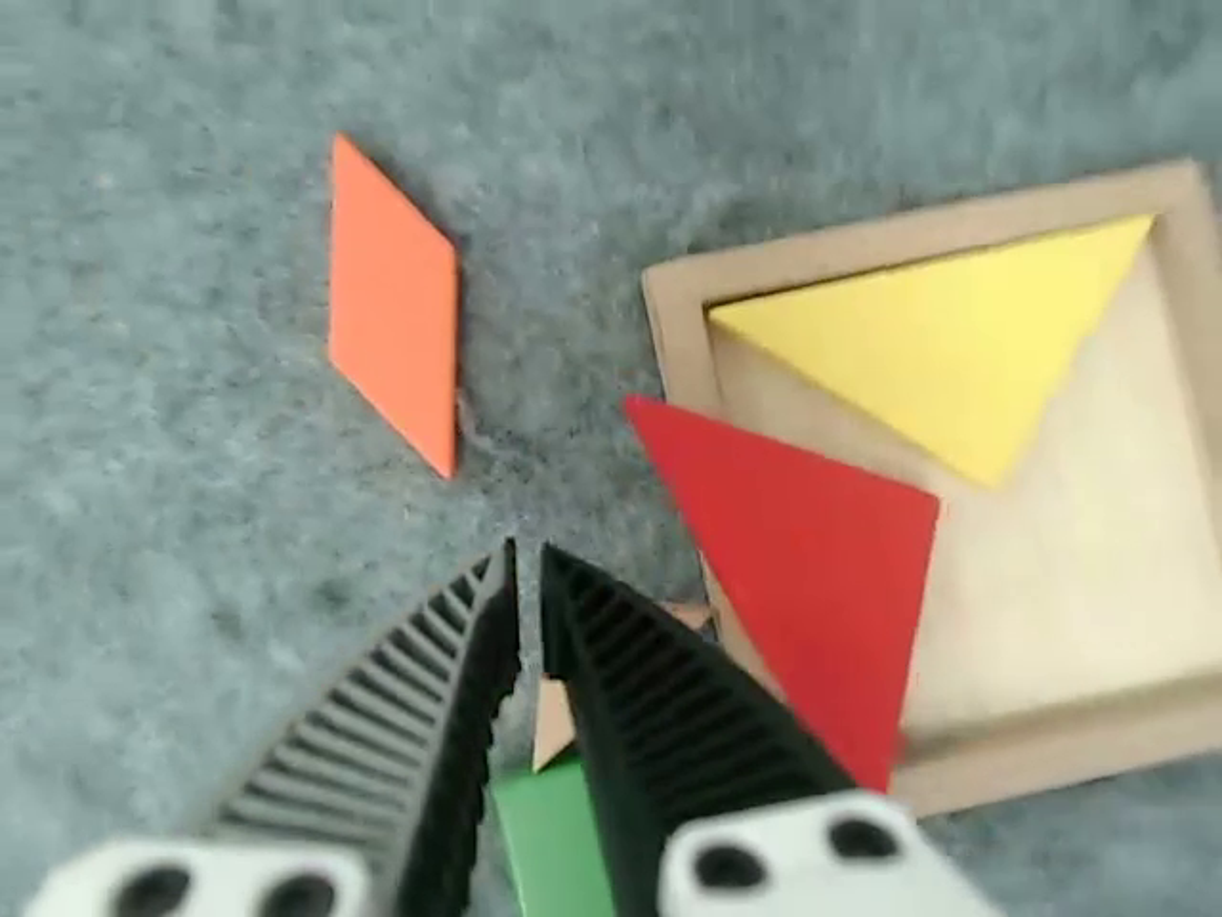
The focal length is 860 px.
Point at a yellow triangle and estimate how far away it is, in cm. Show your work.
Location: (953, 342)
Edges: (928, 259), (976, 480)
Span in pixels = sqrt((976 - 928)^2 + (480 - 259)^2) = 226 px
Physical span ≈ 4.1 cm
Distance from the camera = focal length * physical span / span in pixels = 860 * 4.1 / 226 = 15.6 cm
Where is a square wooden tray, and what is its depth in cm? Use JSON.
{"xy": [671, 316], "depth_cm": 16.2}
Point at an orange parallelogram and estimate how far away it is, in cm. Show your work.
Location: (398, 302)
Edges: (329, 306), (461, 306)
Span in pixels = 461 - 329 = 132 px
Physical span ≈ 2.5 cm
Distance from the camera = focal length * physical span / span in pixels = 860 * 2.5 / 132 = 16.3 cm
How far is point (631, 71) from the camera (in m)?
0.176
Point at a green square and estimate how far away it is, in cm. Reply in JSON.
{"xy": [554, 853], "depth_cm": 16.0}
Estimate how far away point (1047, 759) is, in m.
0.159
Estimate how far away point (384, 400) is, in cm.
16.7
